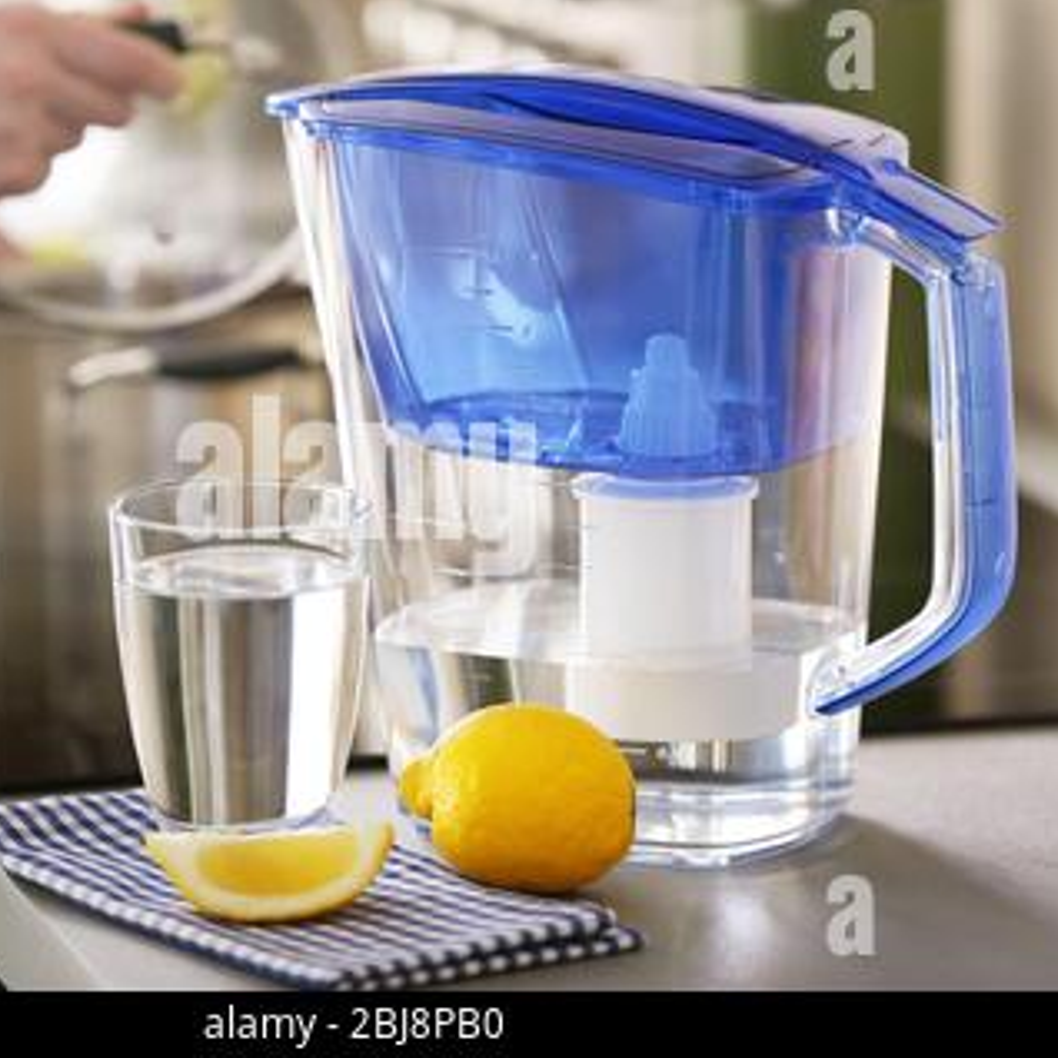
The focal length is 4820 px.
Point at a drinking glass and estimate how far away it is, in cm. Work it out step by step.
Pixel: (241, 643)
Endpoints: (237, 480), (244, 826)
Span in pixels = sqrt((244 - 237)^2 + (826 - 480)^2) = 346 px
True span ≈ 11.5 cm
Distance from the camera = focal length * true span / span in pixels = 4820 * 11.5 / 346 = 160.2 cm
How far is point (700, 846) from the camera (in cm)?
161.6
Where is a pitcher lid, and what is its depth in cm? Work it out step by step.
Pixel: (647, 141)
Endpoints: (281, 94), (993, 221)
Span in pixels = sqrt((993 - 281)^2 + (221 - 94)^2) = 723 px
True span ≈ 23.9 cm
Distance from the camera = focal length * true span / span in pixels = 4820 * 23.9 / 723 = 159.3 cm
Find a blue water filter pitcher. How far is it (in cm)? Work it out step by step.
Pixel: (650, 417)
Endpoints: (457, 78), (850, 783)
Span in pixels = sqrt((850 - 457)^2 + (783 - 78)^2) = 807 px
True span ≈ 27.0 cm
Distance from the camera = focal length * true span / span in pixels = 4820 * 27.0 / 807 = 161.3 cm
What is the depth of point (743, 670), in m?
1.600
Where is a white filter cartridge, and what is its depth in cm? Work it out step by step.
Pixel: (673, 580)
Endpoints: (653, 337), (687, 740)
Span in pixels = sqrt((687 - 653)^2 + (740 - 337)^2) = 404 px
True span ≈ 13.4 cm
Distance from the camera = focal length * true span / span in pixels = 4820 * 13.4 / 404 = 159.9 cm
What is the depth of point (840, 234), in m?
1.600
